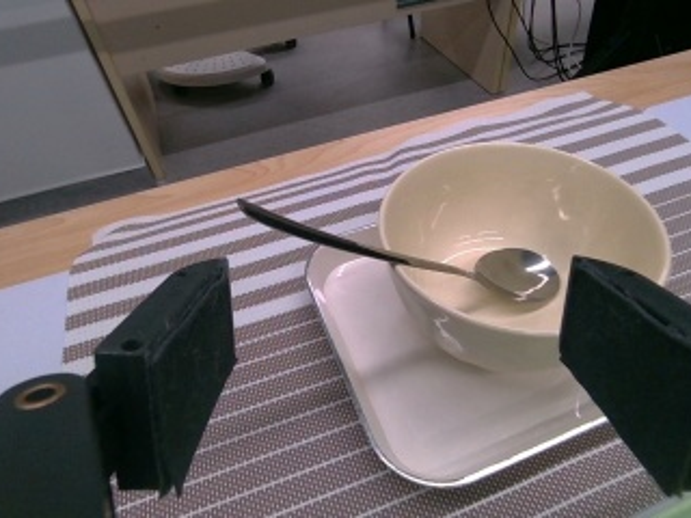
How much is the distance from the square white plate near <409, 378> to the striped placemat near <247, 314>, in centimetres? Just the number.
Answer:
9.9
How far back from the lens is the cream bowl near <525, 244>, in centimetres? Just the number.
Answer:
25.8
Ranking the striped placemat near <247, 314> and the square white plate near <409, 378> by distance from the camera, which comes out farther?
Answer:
striped placemat
